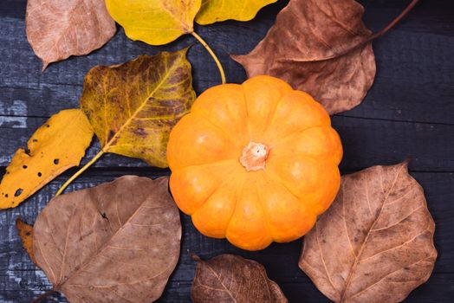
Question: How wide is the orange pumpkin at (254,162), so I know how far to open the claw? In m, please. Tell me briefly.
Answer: The estimated width of the orange pumpkin at (254,162) is 0.095 m.

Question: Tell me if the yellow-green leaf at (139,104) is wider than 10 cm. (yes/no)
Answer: No.

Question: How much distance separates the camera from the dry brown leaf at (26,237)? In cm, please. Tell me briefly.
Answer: The range from the camera to the dry brown leaf at (26,237) is 47.4 cm.

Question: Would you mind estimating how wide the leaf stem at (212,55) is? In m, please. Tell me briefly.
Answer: Width-wise, the leaf stem at (212,55) comes in at 0.002 m.

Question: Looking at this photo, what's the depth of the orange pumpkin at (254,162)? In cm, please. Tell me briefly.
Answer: Measured from the camera, the orange pumpkin at (254,162) is 44.1 cm away.

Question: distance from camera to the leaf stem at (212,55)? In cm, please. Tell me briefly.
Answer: The z-distance from the camera to the leaf stem at (212,55) is 48.9 cm.

